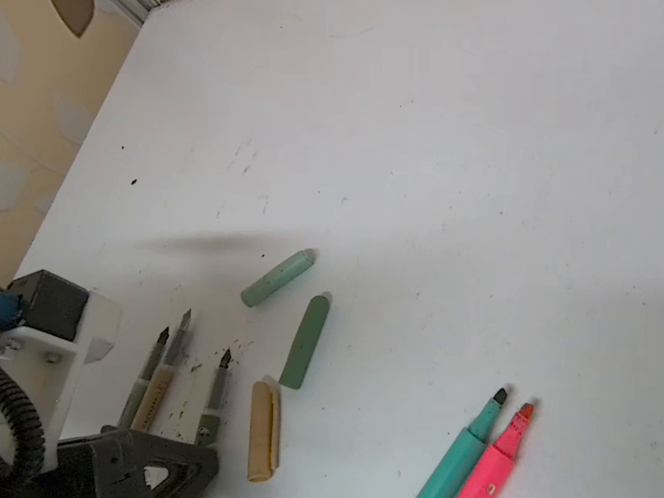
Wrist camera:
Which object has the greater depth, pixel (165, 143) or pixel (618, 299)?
Looks like pixel (165, 143).

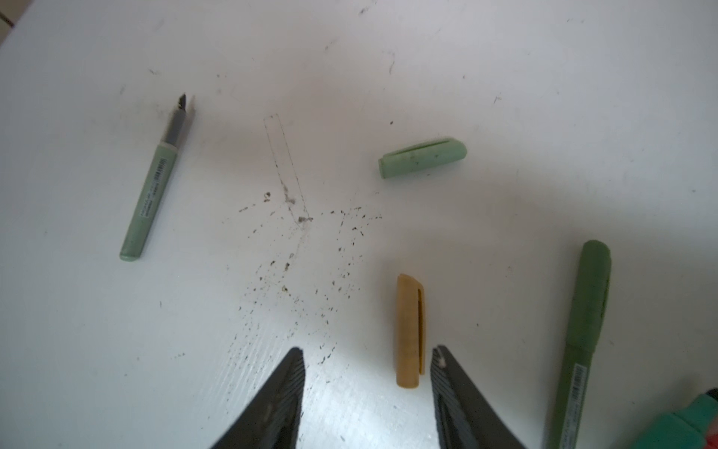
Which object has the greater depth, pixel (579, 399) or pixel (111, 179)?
Looks like pixel (111, 179).

